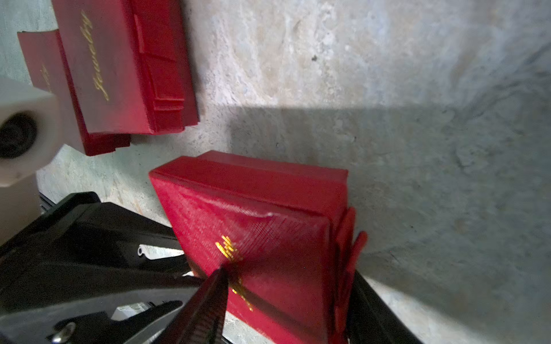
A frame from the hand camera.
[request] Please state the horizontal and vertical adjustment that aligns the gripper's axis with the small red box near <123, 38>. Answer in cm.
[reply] You'd move 8.2 cm to the left and 10.0 cm up.
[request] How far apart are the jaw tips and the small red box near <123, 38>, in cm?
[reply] The gap is 14.0 cm.
